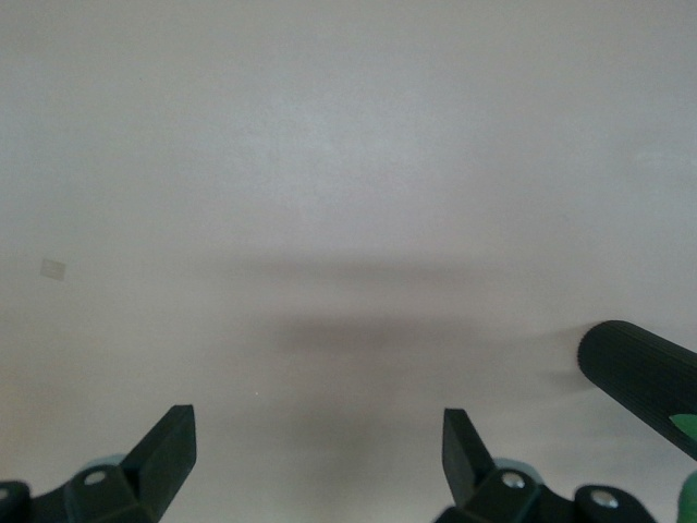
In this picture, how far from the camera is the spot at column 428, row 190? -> Roughly 52.5 centimetres.
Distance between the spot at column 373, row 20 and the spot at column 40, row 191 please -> Roughly 45.2 centimetres.
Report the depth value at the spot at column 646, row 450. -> Roughly 58.8 centimetres.
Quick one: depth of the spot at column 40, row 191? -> Roughly 51.1 centimetres.
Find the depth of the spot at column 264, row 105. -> Roughly 50.4 centimetres.
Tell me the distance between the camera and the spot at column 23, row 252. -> Roughly 52.1 centimetres.
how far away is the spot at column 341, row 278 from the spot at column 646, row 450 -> Roughly 49.6 centimetres.
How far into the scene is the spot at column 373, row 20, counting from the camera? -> Roughly 49.3 centimetres.
